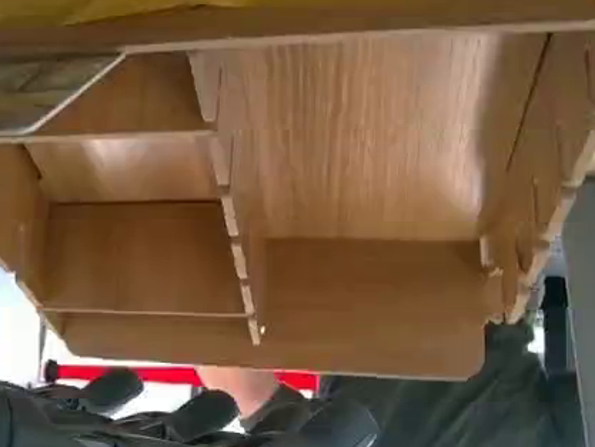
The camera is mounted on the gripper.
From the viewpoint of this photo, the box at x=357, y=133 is 238 mm away.
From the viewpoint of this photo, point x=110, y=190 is 265 mm away.
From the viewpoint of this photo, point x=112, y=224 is 268 mm away.
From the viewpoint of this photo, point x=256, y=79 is 218 mm away.
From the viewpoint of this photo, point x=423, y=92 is 221 mm away.
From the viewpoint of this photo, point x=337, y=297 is 276 mm away.
